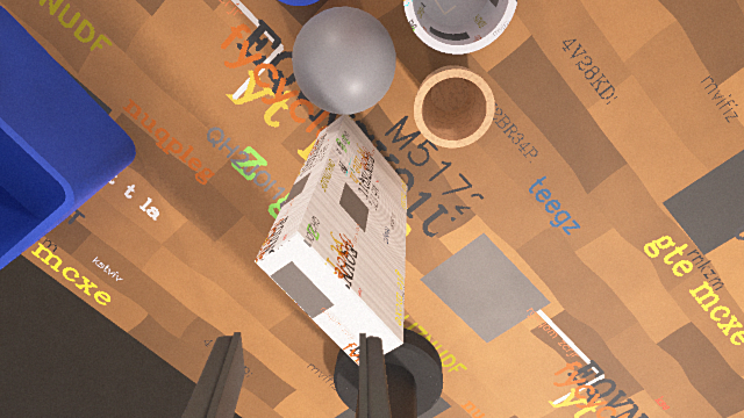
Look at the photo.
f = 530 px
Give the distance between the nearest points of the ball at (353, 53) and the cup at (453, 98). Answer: about 1.6 centimetres
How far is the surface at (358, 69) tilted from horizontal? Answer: about 22°
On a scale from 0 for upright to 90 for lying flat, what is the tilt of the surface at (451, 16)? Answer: about 90°
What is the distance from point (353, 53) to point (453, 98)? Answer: about 8.5 centimetres
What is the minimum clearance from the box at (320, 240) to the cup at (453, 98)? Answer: about 3.9 centimetres
